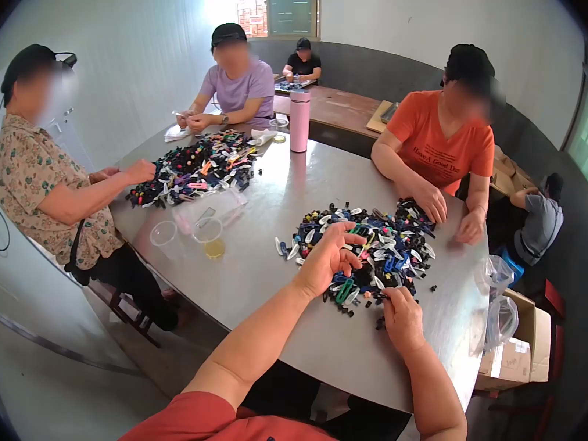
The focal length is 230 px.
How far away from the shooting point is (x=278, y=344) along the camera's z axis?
1.140 ft

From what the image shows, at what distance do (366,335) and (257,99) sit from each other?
41.16 inches

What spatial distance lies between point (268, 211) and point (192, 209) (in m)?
0.214

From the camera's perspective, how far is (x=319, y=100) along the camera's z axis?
6.062 feet

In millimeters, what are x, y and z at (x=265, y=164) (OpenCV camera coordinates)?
(-93, -185, 735)

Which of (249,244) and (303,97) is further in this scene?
(303,97)

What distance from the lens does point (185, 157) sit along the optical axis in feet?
2.311

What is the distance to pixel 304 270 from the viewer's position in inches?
14.26

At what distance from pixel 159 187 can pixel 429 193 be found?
2.732 feet

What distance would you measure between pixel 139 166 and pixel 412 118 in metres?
0.910

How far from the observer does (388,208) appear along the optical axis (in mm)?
613

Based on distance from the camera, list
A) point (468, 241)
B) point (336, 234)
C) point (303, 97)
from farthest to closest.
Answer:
point (303, 97)
point (468, 241)
point (336, 234)

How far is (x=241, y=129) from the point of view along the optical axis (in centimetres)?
93.3

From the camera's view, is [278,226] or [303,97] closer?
[278,226]

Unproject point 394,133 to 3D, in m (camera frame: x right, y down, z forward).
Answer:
(0.356, -0.309, 0.700)

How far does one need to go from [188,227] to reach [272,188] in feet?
0.873

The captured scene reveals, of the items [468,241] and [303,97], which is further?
[303,97]

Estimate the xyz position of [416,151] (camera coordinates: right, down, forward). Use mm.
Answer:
(439, -248, 699)

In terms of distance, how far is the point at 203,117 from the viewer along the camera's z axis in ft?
2.603

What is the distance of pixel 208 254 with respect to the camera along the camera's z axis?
0.502 m

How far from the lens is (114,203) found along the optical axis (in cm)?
62.8

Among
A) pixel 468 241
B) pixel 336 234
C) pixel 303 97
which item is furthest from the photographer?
pixel 303 97

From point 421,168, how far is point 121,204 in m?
1.099
